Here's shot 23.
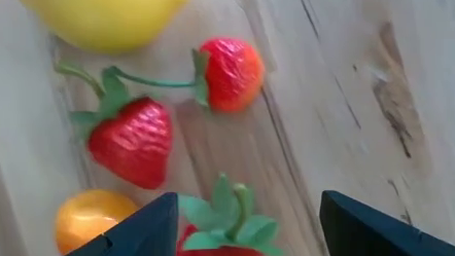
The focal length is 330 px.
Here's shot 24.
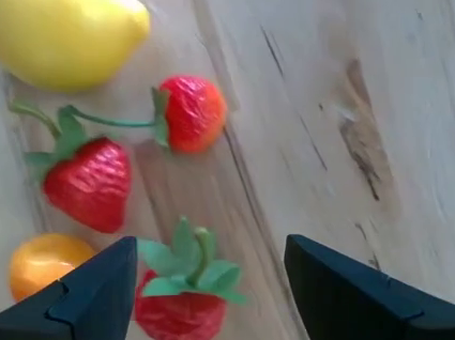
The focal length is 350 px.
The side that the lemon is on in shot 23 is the left.
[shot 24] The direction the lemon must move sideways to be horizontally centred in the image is right.
